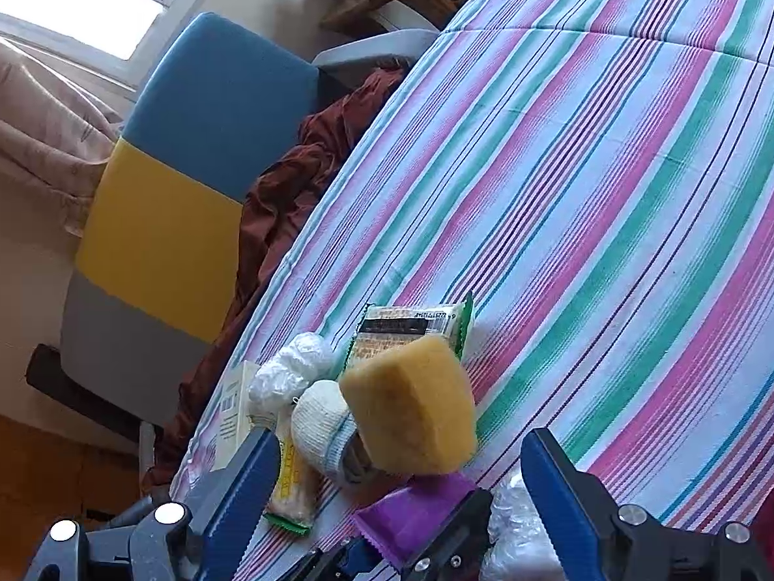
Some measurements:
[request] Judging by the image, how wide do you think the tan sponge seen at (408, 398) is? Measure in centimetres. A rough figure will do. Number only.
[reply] 5
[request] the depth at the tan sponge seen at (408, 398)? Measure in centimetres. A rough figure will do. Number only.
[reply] 16
